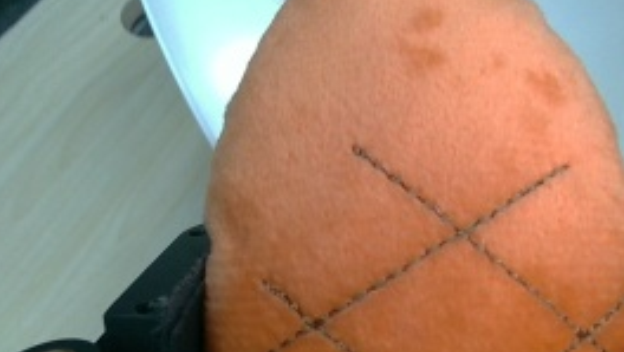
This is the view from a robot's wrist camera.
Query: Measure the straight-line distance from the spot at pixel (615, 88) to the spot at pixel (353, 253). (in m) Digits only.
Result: 0.229
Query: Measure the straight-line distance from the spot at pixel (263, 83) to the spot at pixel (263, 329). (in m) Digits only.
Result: 0.032
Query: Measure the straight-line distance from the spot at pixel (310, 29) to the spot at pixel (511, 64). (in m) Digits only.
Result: 0.027
